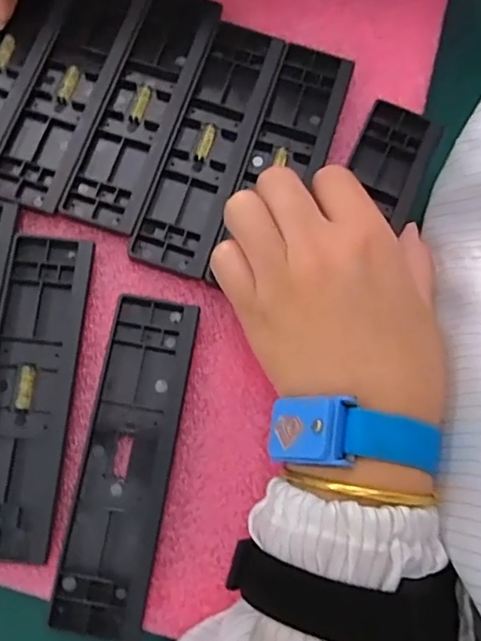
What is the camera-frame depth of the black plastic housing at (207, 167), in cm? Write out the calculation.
Edges: (247, 29), (163, 270)
True size across the line of sight ≈ 14.4 cm
Size in pixels = √((247 - 163)² + (270 - 29)²) = 255 px
Focal length ≈ 580 px
Depth = focal length · true size / size in pixels = 580 · 14.4 / 255 = 32.8 cm
